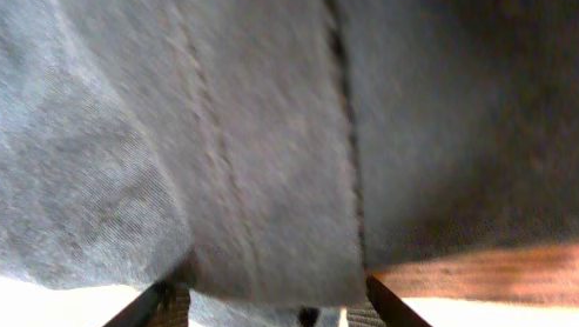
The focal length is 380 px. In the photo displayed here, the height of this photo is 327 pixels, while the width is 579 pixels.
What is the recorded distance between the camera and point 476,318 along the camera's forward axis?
94 mm

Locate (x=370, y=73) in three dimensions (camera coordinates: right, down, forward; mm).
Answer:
(15, -17, 74)

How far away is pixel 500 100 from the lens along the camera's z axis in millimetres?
70

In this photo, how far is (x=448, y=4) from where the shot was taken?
65mm

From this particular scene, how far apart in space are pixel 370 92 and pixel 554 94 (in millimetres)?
31

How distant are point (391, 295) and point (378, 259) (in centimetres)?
1.3

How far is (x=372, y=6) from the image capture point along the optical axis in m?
0.068

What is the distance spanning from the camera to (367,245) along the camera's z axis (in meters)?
0.090

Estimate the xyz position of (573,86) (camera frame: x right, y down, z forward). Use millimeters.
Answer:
(47, -13, 66)

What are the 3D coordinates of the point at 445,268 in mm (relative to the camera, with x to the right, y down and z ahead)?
(36, 24, 90)

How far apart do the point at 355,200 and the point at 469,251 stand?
27 mm

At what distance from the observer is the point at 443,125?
0.244 ft

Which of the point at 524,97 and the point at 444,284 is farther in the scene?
the point at 444,284

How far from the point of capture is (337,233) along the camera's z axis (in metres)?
0.088

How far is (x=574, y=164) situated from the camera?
2.77 inches

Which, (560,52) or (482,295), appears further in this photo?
(482,295)

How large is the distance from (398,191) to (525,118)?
0.027 meters

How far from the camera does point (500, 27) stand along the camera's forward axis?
6.5 cm
